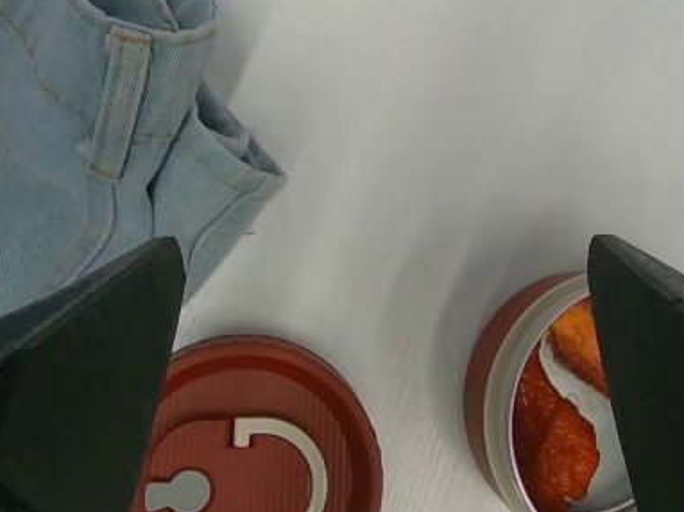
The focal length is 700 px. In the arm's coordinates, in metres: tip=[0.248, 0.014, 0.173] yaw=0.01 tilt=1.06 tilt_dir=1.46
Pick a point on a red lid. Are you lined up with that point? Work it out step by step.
Red lid: at (260, 489)
Going straight down, the gripper lands at: (309, 266)
Gap right in the picture ≈ -0.020 m
Gap up in the picture ≈ -0.086 m
Picture right, in the arm's axes = (cos(yaw), sin(yaw)) = (cos(0.01), sin(0.01)) = (1.000, 0.010)
Picture up, in the arm's axes = (-sin(yaw), cos(yaw)) = (-0.010, 1.000)
Move = gap right * picture right + gap up * picture up = -0.020 * (1.000, 0.010) + (-0.086) * (-0.010, 1.000) = (-0.019, -0.086) m
Goal = tip + move = (0.248, 0.014) + (-0.019, -0.086) = (0.229, -0.072) m
Length of the move = sqrt((-0.019)^2 + (-0.086)^2) = 0.088 m
Lined up (within 0.02 m)? 0.088 >= 0.02, so no
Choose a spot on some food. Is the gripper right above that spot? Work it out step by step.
Food: at (573, 332)
Going straight down, the gripper lands at: (309, 266)
Gap right in the picture ≈ 0.110 m
Gap up in the picture ≈ -0.028 m
Picture right, in the arm's axes = (cos(yaw), sin(yaw)) = (cos(0.01), sin(0.01)) = (1.000, 0.010)
Picture up, in the arm's axes = (-sin(yaw), cos(yaw)) = (-0.010, 1.000)
Move = gap right * picture right + gap up * picture up = 0.110 * (1.000, 0.010) + (-0.028) * (-0.010, 1.000) = (0.110, -0.027) m
Goal = tip + move = (0.248, 0.014) + (0.110, -0.027) = (0.358, -0.013) m
Length of the move = sqrt(0.110^2 + (-0.027)^2) = 0.113 m
Lined up (within 0.02 m)? 0.113 >= 0.02, so no
